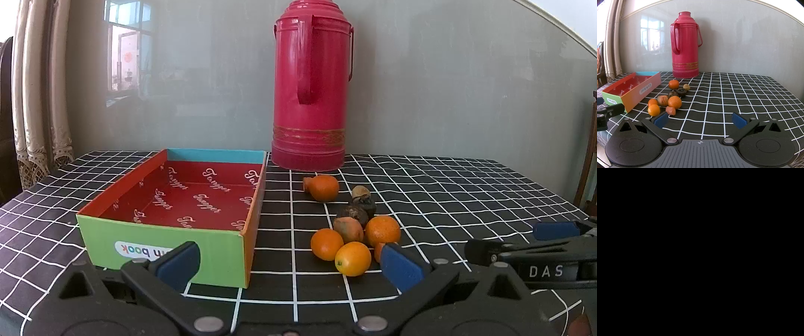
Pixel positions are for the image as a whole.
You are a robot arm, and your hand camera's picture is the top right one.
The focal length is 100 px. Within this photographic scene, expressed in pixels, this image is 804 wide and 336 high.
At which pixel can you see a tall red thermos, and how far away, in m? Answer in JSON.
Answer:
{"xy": [685, 45], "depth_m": 0.429}

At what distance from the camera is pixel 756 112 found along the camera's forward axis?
0.240 metres

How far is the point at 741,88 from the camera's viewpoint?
38.1 centimetres

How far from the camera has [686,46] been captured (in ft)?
1.422

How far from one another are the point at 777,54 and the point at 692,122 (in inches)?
27.54

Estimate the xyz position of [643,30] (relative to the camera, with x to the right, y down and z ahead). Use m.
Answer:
(-0.431, -0.448, 0.549)

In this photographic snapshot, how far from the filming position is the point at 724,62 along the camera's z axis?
576 mm

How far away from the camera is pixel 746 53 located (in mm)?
530

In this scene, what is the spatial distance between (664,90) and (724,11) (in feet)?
1.881

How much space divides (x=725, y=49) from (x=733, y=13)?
0.839 ft

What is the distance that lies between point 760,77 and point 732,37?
30.6 cm

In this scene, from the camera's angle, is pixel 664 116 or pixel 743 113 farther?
pixel 743 113

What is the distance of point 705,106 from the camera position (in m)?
0.278

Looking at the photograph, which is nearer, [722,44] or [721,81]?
[721,81]

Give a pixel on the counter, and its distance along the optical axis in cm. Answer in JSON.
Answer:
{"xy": [739, 93], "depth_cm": 34.8}

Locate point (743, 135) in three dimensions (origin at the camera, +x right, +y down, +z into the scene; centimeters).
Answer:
(3.2, 3.4, 6.0)

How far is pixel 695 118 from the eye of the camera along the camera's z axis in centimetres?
23.2

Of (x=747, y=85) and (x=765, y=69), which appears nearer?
(x=747, y=85)

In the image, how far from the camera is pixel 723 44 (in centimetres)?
53.2
